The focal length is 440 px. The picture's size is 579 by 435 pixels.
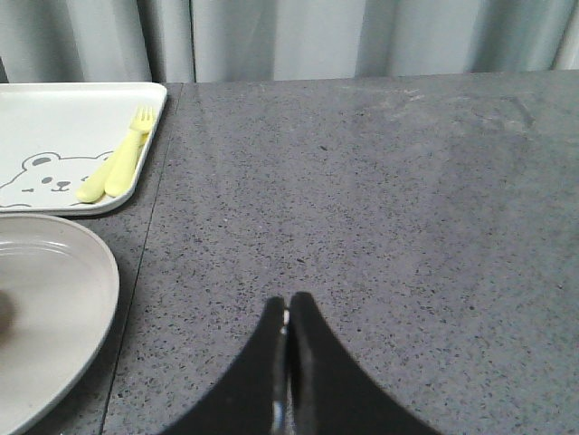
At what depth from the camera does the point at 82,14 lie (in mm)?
572

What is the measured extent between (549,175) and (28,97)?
614 mm

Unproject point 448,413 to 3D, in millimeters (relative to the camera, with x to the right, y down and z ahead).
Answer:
(92, 118, 257)

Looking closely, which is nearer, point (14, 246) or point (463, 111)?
point (14, 246)

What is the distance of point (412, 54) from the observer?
0.660 metres

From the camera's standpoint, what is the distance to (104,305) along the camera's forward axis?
0.978 ft

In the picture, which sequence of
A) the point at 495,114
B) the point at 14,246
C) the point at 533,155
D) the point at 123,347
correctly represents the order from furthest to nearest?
the point at 495,114 → the point at 533,155 → the point at 14,246 → the point at 123,347

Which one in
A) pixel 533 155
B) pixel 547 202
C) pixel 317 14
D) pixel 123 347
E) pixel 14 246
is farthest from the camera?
pixel 317 14

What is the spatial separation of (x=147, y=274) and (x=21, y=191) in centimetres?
17.3

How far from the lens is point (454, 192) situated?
0.426 metres

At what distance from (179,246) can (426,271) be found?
0.197 metres

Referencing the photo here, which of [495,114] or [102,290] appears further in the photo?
[495,114]

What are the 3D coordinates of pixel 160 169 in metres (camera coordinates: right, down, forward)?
(-0.129, -0.039, 0.455)

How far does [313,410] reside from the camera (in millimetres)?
66

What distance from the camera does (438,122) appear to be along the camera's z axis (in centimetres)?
53.8

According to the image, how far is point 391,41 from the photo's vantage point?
647 mm

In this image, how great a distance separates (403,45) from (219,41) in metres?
0.265

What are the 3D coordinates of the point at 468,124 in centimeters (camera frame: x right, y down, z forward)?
(21.7, -9.8, 53.6)

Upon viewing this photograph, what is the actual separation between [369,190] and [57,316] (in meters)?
0.280

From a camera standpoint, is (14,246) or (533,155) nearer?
(14,246)

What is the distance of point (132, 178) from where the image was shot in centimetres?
41.4

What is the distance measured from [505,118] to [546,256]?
0.245 m

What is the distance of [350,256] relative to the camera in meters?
0.356
